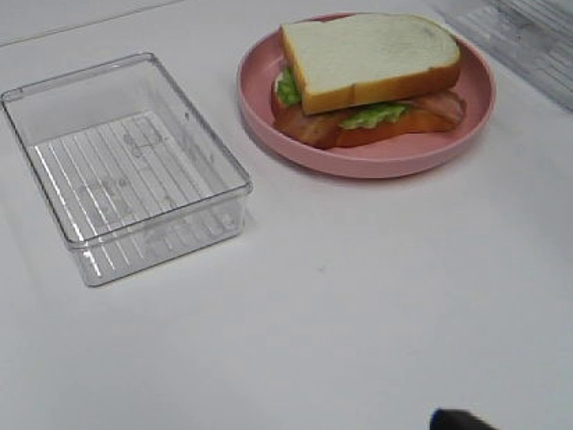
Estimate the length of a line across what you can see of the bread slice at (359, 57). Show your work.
Physical size ≈ 13.3 cm
Edge pixels: (292, 70), (455, 41)
Apparent size = √((455 − 292)² + (70 − 41)²) = 166 px
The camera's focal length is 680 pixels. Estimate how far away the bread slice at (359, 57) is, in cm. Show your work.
Distance = focal length × physical size ÷ apparent size = 680 × 13.3 ÷ 166 = 54.5 cm
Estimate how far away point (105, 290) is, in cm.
46.7
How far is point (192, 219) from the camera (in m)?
0.467
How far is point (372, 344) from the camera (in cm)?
42.9
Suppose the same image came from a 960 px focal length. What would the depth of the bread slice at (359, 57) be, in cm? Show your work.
Distance = focal length × physical size ÷ apparent size = 960 × 13.3 ÷ 166 = 76.9 cm
